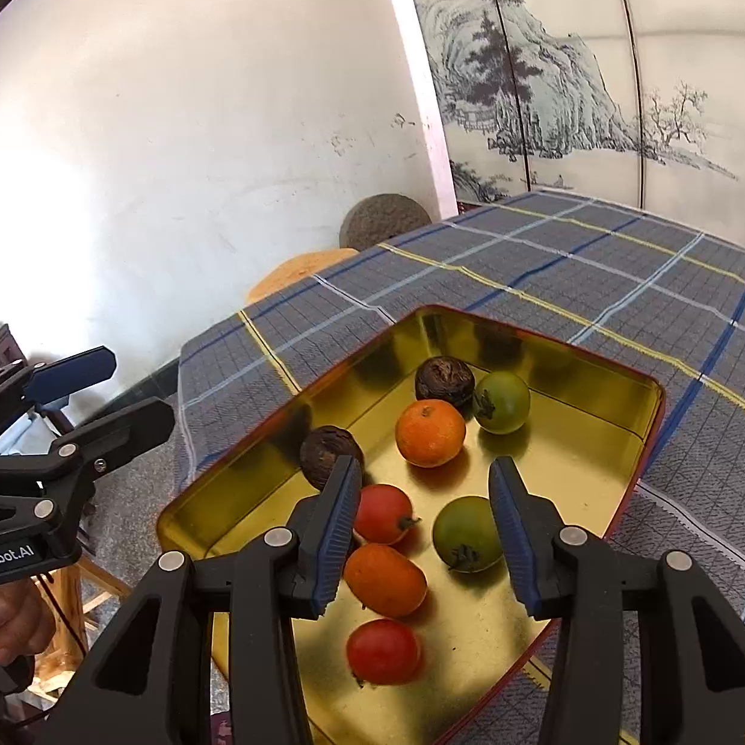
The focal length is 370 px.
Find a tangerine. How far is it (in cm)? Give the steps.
Pixel: (431, 428)
Opposite edges: (395, 433), (465, 433)
Apparent size = 465 - 395 = 70 px
Real size ≈ 3.9 cm
Depth = focal length × real size / apparent size = 370 × 3.9 / 70 = 20.6 cm
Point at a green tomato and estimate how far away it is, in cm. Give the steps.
Pixel: (501, 398)
Opposite edges: (501, 371), (501, 434)
Apparent size = 434 - 371 = 63 px
Real size ≈ 3.6 cm
Depth = focal length × real size / apparent size = 370 × 3.6 / 63 = 21.1 cm
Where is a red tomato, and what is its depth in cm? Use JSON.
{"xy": [381, 648], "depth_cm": 11.7}
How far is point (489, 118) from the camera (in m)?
1.219
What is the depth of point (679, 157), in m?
0.682
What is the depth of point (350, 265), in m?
0.482
